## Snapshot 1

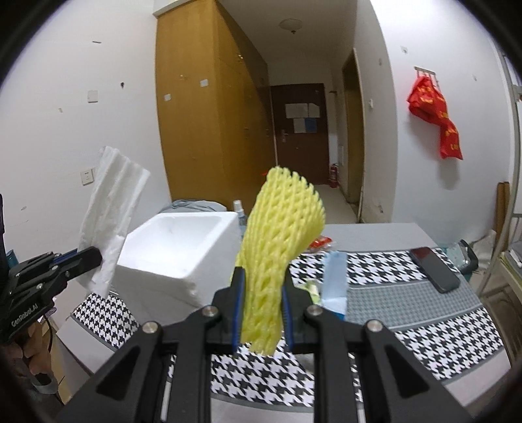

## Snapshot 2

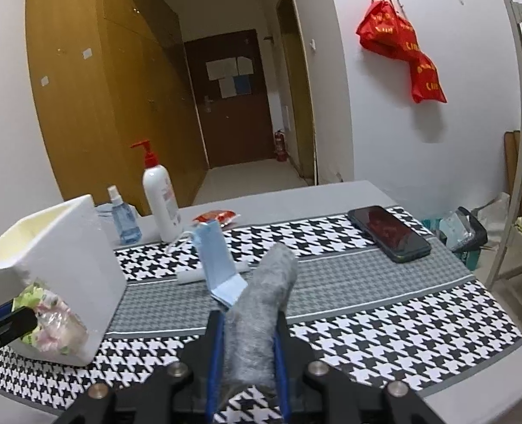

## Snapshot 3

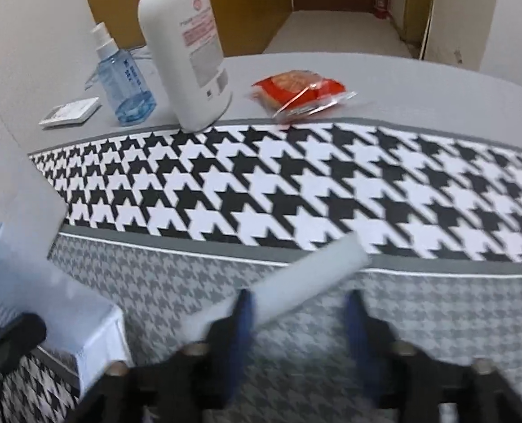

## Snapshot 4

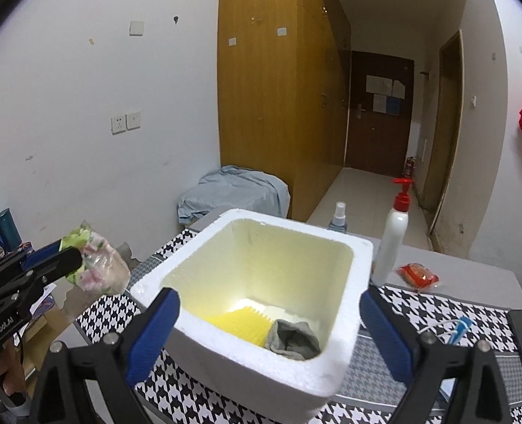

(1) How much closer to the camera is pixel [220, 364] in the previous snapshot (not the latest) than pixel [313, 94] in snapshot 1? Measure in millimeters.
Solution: 3051mm
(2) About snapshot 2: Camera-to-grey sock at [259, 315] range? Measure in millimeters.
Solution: approx. 96mm
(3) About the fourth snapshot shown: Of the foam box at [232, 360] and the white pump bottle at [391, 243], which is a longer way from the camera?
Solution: the white pump bottle
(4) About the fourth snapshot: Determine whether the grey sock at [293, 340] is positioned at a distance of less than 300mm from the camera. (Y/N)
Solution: Y
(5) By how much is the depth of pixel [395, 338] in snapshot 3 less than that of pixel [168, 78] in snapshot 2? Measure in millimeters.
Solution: 2332mm
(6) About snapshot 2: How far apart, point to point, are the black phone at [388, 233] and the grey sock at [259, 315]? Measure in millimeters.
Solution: approx. 356mm
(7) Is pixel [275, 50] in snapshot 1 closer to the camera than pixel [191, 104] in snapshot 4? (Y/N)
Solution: N
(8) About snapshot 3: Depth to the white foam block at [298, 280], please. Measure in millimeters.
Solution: approx. 135mm
